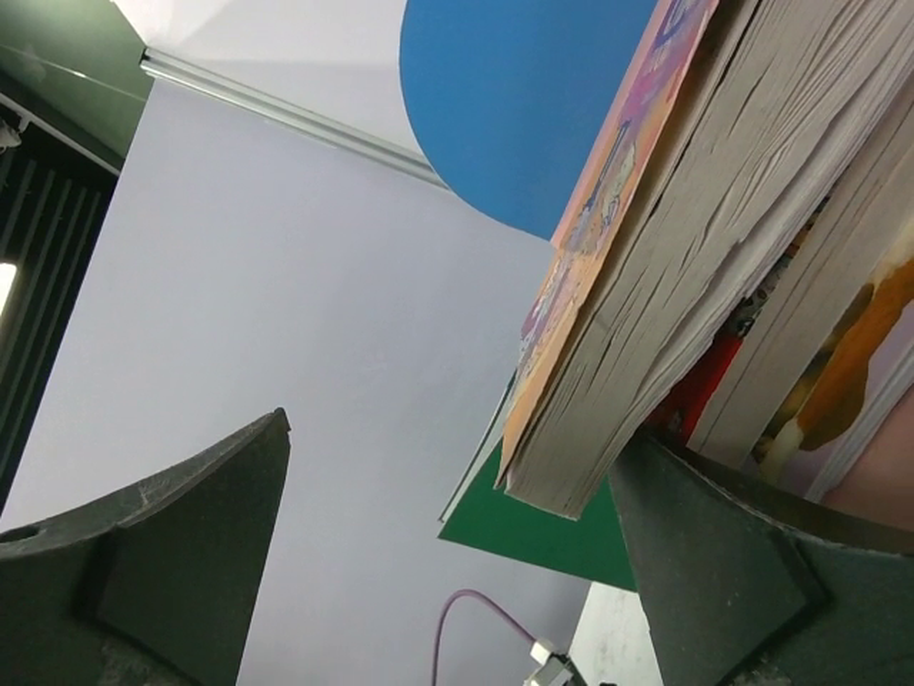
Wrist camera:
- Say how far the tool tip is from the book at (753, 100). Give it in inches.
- The gap between the jaw tips and the book at (753, 100) is about 3.9 inches.
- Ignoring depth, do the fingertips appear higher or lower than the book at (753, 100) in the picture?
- The fingertips are lower in the picture.
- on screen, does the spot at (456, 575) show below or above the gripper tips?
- In the image, the spot at (456, 575) is below the gripper tips.
